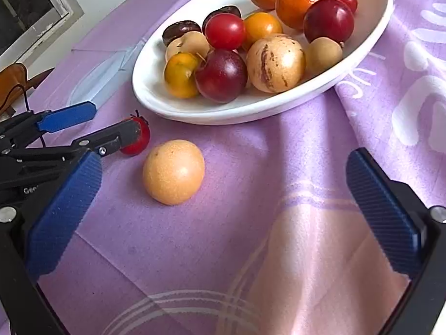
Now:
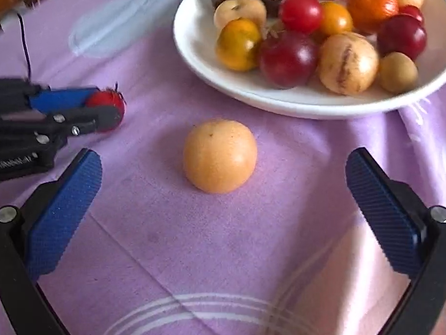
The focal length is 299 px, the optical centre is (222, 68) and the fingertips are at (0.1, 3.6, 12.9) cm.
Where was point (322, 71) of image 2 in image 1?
[250, 77]
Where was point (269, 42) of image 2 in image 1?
[201, 65]
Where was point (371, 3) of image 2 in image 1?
[292, 1]
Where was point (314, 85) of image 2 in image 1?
[252, 92]
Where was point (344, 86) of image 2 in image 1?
[271, 84]
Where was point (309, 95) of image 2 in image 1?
[247, 102]
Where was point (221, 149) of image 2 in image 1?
[164, 164]
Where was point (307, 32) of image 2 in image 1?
[232, 47]
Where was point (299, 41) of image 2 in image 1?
[223, 57]
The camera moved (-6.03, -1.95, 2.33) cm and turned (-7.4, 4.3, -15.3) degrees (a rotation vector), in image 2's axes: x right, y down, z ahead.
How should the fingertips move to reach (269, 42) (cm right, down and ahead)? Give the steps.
Same point in image 1: (201, 65)
Lens distortion: small
Without the rotation = (201, 65) rotated by (7.4, -4.3, 15.3) degrees = (185, 18)
Disparity in x = 185 - 269 = -84 px
Pixels from centre = 185 - 222 = -37 px
Depth = (focal length * move right - pixels from centre * move ahead) / disparity = (299 * (-6.03) - (-37) * 2.33) / (-84) = (-1802.97 - (-86.21)) / (-84) = -1716.76 / (-84) = 20.4 cm
Right of the camera = (x - centre x) * depth / focal length = (269 - 222) * 20.4 / 299 = 3.2 cm
Down from the camera = (y - centre y) * depth / focal length = (42 - 68) * 20.4 / 299 = -1.8 cm
From the fingertips = (right, down, depth) - fingertips = (3.2, -1.8, 20.4) - (0.1, 3.6, 12.9) = (3.1, -5.4, 7.5) cm
Would the fingertips close on that exact spot? no
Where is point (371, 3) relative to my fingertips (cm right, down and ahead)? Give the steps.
Same point in image 1: (292, 1)
Lens distortion: too large to triangulate
Estimated depth: about 21.4 cm
Right of the camera: about 11.8 cm
Down from the camera: about -5.1 cm
From the fingertips = (right, down, depth) - fingertips = (11.8, -5.1, 21.4) - (0.1, 3.6, 12.9) = (11.7, -8.7, 8.5) cm
Would the fingertips close on that exact spot? no
